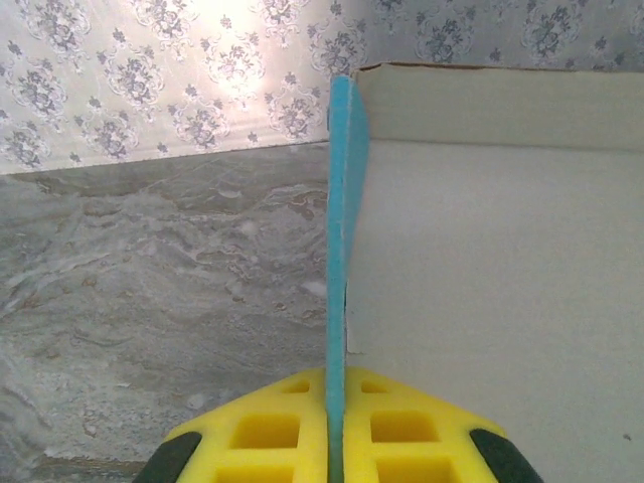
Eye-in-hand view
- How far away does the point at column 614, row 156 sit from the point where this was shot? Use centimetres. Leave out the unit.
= 13.4
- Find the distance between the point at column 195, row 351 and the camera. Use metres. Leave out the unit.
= 0.266
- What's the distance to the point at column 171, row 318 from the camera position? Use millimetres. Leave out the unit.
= 292
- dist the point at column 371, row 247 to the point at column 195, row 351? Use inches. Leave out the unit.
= 7.4
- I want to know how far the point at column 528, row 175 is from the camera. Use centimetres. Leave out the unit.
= 13.2
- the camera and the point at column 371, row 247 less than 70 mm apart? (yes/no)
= no
